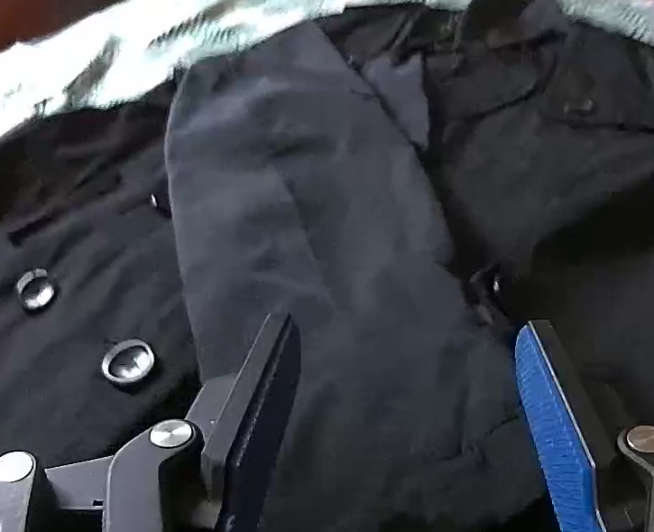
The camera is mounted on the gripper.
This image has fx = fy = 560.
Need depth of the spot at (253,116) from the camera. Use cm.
The depth is 38.4 centimetres.

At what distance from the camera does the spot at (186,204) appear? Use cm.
Looks like 31.2 centimetres.

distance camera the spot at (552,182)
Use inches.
About 11.2 inches.

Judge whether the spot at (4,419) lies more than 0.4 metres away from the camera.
No.

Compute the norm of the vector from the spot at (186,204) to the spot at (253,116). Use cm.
Around 10.5 centimetres.

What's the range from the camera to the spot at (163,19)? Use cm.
Roughly 73.0 centimetres from the viewpoint.

